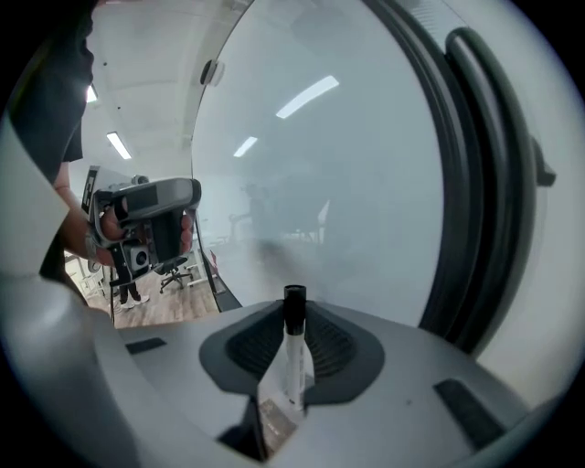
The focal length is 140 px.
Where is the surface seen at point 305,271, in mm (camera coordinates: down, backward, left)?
(37, -136, -12)

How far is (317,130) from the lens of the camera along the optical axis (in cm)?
9.5

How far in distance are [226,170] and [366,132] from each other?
292mm

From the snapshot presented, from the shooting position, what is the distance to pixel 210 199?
43.0cm

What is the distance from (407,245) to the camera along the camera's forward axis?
67mm

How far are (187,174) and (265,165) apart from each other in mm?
5072

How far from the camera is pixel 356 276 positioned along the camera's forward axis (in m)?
0.095

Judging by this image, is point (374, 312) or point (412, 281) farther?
point (374, 312)

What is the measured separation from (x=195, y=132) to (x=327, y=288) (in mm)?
1098

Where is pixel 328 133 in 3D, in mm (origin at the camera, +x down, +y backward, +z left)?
(-76, -89, -26)

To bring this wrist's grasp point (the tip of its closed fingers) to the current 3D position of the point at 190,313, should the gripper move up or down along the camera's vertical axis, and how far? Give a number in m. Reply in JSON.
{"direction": "down", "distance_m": 1.055}

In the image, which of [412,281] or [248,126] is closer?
[412,281]

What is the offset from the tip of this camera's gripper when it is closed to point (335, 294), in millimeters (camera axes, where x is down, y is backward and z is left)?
(-1, -5, -42)

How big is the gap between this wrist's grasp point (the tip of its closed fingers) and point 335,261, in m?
0.051

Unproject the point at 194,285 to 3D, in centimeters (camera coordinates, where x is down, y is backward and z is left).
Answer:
(93.3, -213.8, 183.1)

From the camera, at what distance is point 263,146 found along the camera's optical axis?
0.155 meters

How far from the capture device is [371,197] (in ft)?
0.257

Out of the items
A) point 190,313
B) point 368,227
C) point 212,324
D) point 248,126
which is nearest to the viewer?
point 212,324

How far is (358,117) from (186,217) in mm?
186

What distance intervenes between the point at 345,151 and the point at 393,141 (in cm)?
3.3

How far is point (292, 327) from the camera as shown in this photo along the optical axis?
0.107 metres

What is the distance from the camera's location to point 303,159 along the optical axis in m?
0.114

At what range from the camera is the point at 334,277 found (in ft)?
0.361

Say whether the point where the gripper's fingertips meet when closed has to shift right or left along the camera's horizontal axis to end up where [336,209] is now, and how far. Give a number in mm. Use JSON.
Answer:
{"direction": "right", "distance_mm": 39}

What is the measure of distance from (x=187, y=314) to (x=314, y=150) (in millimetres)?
2377

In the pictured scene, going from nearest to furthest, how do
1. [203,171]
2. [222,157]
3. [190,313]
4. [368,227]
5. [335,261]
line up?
[368,227] < [335,261] < [222,157] < [203,171] < [190,313]

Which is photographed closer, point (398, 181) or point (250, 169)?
point (398, 181)
